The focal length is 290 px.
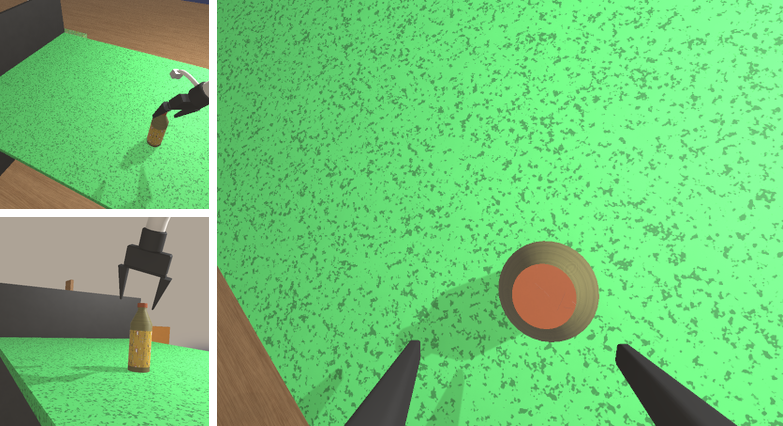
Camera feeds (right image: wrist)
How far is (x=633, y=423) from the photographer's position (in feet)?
0.98

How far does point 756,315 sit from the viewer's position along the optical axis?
303 mm

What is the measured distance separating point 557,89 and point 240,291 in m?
0.55

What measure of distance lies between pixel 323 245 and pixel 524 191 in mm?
300

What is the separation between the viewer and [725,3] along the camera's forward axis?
370 millimetres

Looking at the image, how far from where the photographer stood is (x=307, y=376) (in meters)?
0.36

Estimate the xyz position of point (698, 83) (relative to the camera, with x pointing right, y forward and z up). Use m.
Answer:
(0.222, 0.356, 0.148)

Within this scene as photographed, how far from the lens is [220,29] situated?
21.44 inches

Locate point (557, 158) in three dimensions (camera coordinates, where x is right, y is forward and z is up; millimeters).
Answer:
(68, 366, 67)

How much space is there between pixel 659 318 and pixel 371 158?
0.41 meters

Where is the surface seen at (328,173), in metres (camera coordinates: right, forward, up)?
(-0.267, 0.423, 0.061)

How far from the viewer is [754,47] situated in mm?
354

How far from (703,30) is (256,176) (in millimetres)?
671

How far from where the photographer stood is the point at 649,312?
1.040 ft

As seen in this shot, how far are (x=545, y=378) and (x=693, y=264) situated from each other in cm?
19.4

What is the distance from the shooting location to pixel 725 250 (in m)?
0.32

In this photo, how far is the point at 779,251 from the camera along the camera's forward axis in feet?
1.02
